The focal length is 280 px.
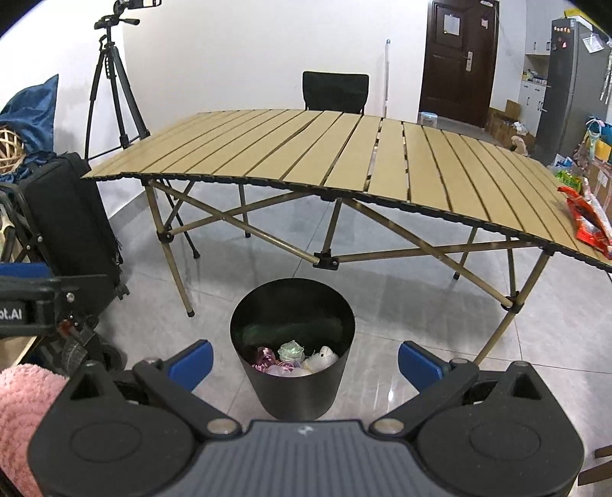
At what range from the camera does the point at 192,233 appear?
116.2 centimetres

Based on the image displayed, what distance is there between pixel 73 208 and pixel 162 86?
2130 millimetres

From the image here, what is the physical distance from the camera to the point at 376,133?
59.8cm

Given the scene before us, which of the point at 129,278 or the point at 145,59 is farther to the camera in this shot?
the point at 145,59

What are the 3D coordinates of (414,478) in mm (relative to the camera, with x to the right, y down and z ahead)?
(19, 37, 39)

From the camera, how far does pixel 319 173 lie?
1.333ft

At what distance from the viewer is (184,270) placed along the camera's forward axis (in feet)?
3.249

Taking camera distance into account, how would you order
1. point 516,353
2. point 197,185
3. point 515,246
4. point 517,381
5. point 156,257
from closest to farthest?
point 517,381 < point 515,246 < point 516,353 < point 156,257 < point 197,185

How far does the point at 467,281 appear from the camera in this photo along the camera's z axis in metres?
0.944

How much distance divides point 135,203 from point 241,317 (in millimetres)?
1181

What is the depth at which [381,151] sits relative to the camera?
1.636 feet

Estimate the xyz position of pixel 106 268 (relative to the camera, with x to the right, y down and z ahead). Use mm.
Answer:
(-673, -26, 779)

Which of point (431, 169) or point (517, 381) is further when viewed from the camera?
point (431, 169)

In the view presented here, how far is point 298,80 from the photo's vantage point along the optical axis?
169.4 cm

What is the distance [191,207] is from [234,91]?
1.233 metres

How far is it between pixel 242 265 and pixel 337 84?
1.102 metres

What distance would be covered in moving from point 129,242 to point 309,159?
1081mm

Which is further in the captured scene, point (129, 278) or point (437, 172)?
point (129, 278)

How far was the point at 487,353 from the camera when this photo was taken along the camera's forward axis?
560mm

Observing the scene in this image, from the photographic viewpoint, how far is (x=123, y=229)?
121.7cm

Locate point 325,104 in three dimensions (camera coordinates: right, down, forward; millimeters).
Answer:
(98, -949, 1364)

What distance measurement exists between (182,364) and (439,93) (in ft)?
14.566

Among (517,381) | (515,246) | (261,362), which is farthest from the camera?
(261,362)
